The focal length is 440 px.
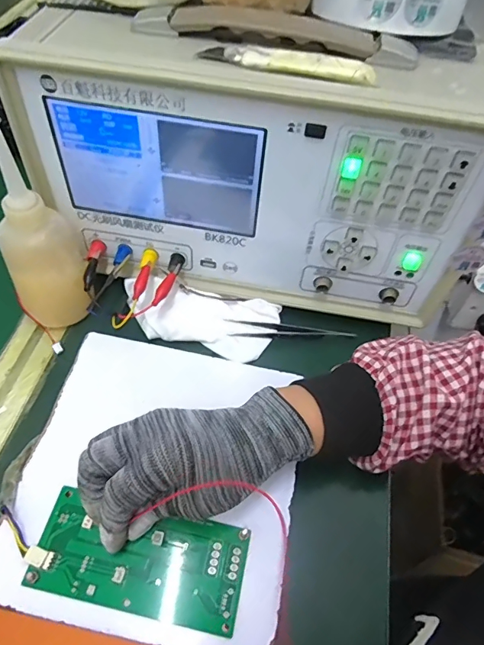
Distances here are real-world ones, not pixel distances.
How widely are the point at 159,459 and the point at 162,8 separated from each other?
31.5 cm

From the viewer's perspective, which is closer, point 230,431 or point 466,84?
point 230,431

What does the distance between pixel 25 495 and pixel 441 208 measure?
0.355 meters

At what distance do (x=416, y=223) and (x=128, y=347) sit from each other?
24.9 cm

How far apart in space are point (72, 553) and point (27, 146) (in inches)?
11.71

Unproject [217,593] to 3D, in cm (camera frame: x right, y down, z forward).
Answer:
(-1.5, 17.3, 26.1)

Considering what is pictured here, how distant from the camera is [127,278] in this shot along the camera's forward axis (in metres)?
0.418

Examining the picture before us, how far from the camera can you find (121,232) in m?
0.400

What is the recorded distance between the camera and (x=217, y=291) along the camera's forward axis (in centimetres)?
42.6

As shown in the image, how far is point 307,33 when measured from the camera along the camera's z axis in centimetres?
31.9

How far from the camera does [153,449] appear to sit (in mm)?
242

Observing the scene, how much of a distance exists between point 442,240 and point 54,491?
0.342 metres

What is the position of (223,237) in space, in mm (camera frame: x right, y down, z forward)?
(-17, -71, 386)

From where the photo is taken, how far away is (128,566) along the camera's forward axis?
0.867ft

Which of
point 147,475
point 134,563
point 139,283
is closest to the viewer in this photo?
point 147,475

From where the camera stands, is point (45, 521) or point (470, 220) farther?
point (470, 220)

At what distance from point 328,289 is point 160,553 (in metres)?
0.259

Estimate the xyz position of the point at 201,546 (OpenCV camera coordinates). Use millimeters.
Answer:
(-27, 150, 278)

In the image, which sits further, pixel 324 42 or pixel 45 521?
pixel 324 42

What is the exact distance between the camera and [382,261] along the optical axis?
0.377 m

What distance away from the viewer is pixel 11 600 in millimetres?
248

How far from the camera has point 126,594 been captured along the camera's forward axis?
0.842ft

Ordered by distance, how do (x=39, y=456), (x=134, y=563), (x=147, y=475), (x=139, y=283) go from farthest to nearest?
(x=139, y=283)
(x=39, y=456)
(x=134, y=563)
(x=147, y=475)
